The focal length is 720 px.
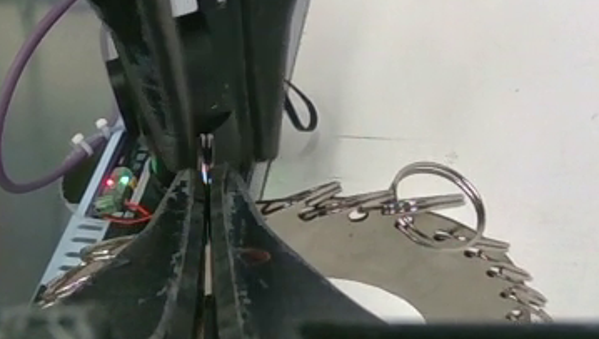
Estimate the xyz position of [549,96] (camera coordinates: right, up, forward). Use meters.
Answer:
(0.178, 0.054, 0.539)

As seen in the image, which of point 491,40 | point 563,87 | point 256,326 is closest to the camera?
point 256,326

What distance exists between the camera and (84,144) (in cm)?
52.9

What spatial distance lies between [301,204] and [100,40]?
0.901ft

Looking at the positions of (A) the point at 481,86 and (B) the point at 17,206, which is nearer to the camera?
(B) the point at 17,206

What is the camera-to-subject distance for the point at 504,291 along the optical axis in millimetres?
424

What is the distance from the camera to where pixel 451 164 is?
49.9 cm

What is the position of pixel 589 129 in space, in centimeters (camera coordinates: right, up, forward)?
(19.5, 2.9, 51.3)

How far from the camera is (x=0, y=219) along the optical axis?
0.491 meters

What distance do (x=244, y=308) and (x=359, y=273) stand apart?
0.365 metres

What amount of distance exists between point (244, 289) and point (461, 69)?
1.665ft

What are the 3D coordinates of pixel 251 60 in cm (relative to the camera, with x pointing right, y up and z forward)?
(-0.9, 2.0, 13.1)

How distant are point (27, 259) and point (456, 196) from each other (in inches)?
11.10

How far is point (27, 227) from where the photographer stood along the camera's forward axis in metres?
0.483

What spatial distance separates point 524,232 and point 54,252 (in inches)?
11.68

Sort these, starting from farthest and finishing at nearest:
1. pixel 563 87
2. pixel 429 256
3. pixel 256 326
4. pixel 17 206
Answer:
pixel 563 87 > pixel 17 206 > pixel 429 256 > pixel 256 326

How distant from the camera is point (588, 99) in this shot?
0.534 metres

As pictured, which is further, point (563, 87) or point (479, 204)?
point (563, 87)

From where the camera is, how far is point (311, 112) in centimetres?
54.0

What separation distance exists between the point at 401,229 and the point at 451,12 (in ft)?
0.795

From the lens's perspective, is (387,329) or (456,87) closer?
(387,329)

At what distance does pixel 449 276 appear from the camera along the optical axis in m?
0.436

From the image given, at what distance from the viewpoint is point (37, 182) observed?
0.505 metres
